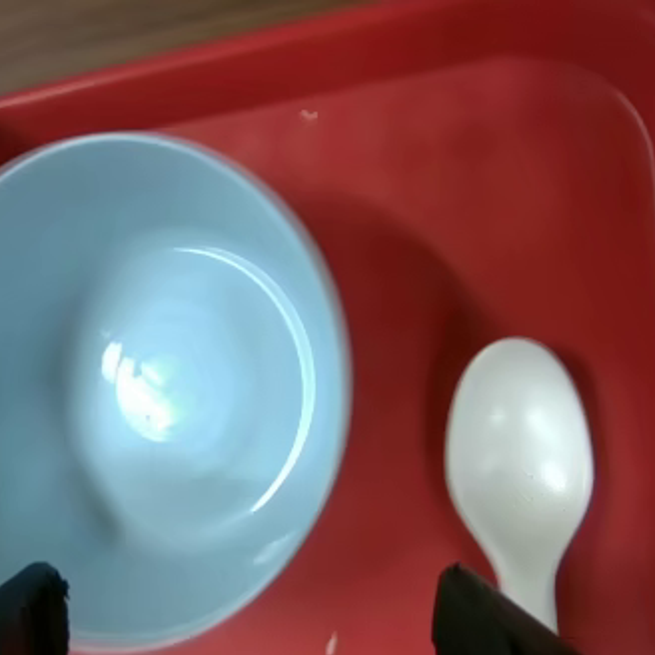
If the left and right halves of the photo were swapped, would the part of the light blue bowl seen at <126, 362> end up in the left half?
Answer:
no
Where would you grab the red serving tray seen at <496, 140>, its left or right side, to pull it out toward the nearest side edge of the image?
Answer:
right
